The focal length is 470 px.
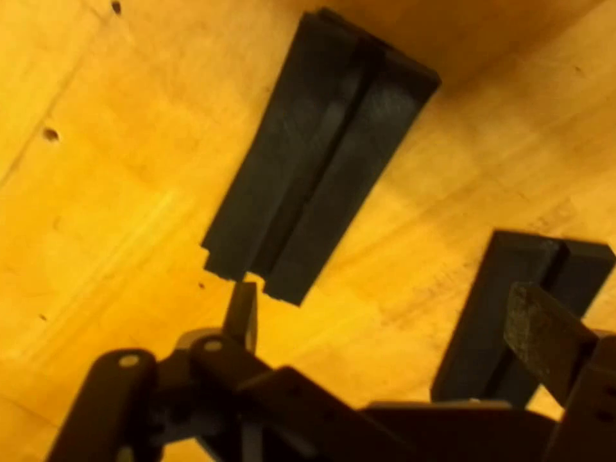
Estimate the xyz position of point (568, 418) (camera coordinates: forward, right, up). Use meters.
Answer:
(0.084, 0.046, -0.033)

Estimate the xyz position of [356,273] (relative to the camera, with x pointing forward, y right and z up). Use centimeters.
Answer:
(30.3, 3.1, -2.7)

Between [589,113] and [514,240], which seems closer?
[589,113]

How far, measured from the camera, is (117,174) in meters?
0.281

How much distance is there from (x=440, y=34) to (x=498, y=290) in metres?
0.155

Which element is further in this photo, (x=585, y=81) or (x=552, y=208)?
(x=552, y=208)

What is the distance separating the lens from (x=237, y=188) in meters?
0.258

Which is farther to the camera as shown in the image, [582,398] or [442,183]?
[442,183]

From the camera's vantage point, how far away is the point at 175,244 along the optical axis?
30.7cm

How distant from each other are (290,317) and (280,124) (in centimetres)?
15.2

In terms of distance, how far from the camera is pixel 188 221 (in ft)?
0.967

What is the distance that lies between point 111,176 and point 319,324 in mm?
169

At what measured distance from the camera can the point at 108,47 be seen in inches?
9.33

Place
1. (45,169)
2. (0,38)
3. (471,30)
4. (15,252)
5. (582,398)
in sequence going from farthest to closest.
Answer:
(15,252)
(45,169)
(0,38)
(471,30)
(582,398)

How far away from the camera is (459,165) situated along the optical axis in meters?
0.252

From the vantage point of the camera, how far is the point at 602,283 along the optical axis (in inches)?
10.67

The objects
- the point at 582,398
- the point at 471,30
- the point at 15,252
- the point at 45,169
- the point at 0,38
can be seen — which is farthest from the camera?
the point at 15,252

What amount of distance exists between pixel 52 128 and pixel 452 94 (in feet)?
0.723

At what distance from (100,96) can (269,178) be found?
0.337ft

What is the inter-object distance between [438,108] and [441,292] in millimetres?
123

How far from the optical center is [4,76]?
0.829 ft

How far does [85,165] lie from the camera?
0.918 feet

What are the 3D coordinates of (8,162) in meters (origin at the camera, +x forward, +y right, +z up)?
(0.285, -0.184, 0.042)
